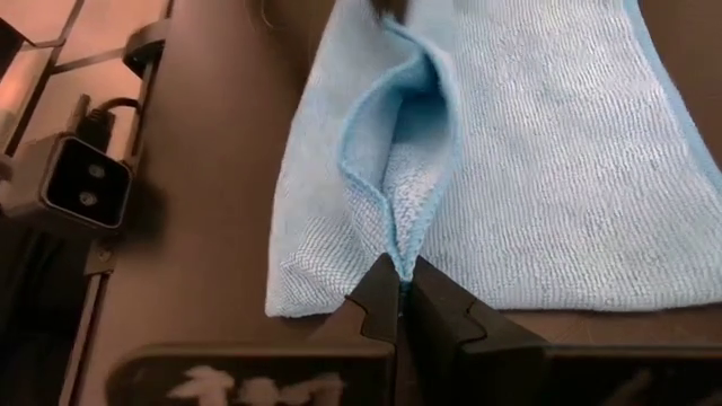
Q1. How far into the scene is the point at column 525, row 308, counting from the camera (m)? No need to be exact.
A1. 0.15 m

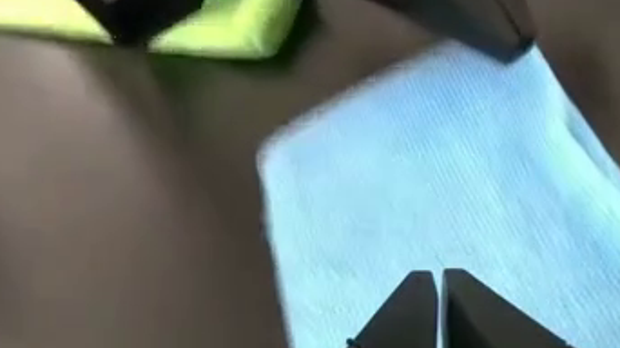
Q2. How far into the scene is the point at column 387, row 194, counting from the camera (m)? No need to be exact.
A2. 0.20 m

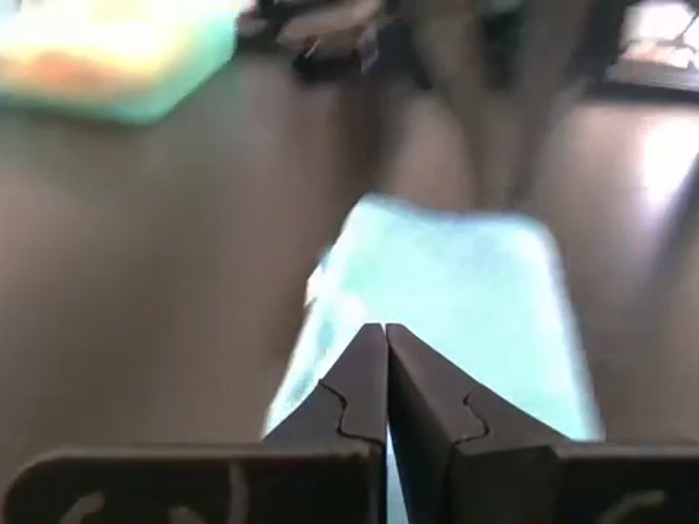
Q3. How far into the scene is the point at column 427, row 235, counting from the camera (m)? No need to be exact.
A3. 0.25 m

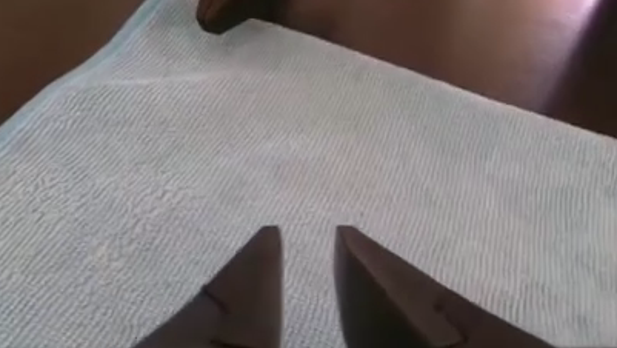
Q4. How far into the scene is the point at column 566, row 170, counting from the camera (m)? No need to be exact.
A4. 0.23 m

